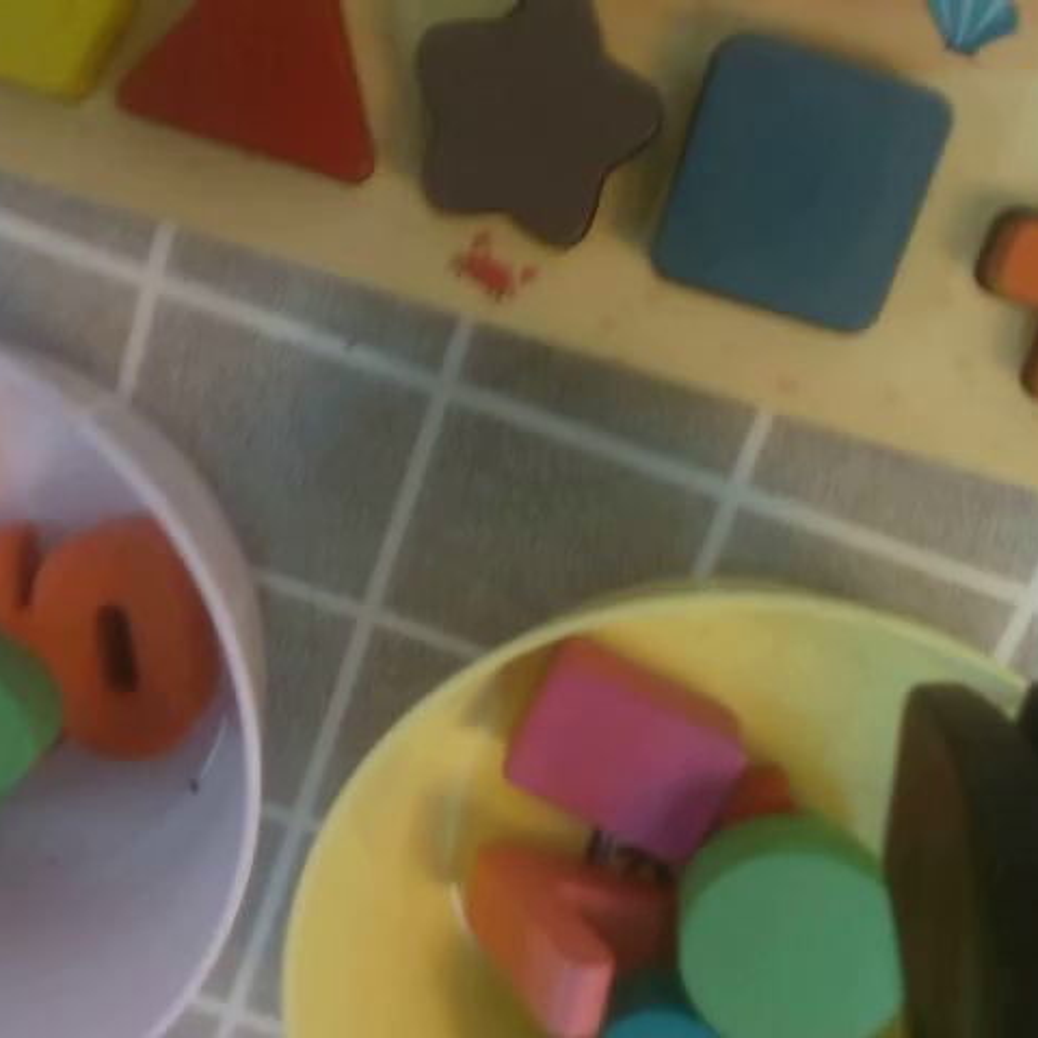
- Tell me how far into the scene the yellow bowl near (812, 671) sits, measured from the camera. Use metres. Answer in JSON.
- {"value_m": 0.203}
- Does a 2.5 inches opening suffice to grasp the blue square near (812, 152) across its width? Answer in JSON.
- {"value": true}
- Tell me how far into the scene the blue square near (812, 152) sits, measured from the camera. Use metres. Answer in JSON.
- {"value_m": 0.177}
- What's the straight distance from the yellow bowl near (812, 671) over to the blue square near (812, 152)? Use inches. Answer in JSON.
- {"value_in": 3.1}
